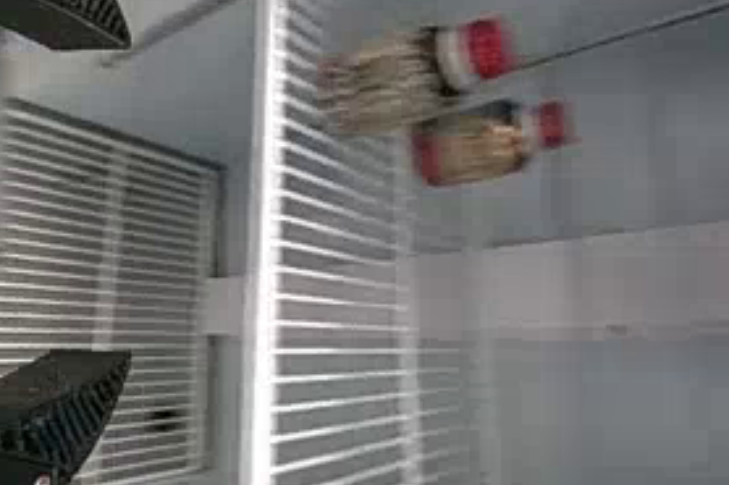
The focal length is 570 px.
Before I do anything, I need to know how wide the bottle @ (394,82) is. I need it in centimeters. A rough figure will do. -> Close to 6 cm.
What's the span of the bottle @ (394,82) along its longest direction (centimeters)? A rough figure will do. -> Around 13 cm, longest side.
How far off is the bottle @ (394,82) from whoever took this picture (centimeters)? A rough figure will do. -> Looks like 38 cm.
